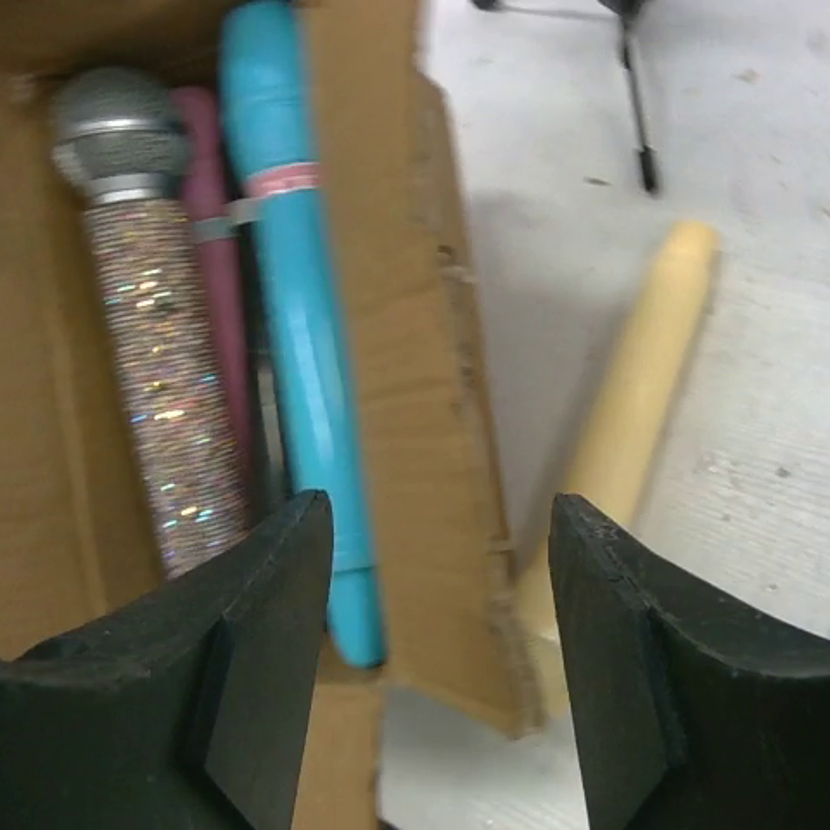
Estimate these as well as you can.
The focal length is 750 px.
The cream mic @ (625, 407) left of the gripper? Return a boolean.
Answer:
false
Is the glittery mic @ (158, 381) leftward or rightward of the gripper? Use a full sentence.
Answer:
To bring the tool in line with the glittery mic @ (158, 381), nudge it left.
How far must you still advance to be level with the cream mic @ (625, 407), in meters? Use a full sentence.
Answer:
Along the tool axis, the cream mic @ (625, 407) sits beyond the tool tip by 0.138 m.
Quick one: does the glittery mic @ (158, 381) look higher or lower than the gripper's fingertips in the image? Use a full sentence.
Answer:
The glittery mic @ (158, 381) is higher in the image.
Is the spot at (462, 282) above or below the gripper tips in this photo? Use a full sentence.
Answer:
In the photo, the spot at (462, 282) is above the gripper tips.
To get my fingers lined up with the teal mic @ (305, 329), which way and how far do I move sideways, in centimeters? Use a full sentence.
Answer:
The left-right offset of the teal mic @ (305, 329) with respect to the end effector is 4.8 cm to the left.
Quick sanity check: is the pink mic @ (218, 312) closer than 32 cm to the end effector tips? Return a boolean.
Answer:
true
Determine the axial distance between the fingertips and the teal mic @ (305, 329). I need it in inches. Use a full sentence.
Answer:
The along-axis distance from the fingertips to the teal mic @ (305, 329) works out to 4.3 in.
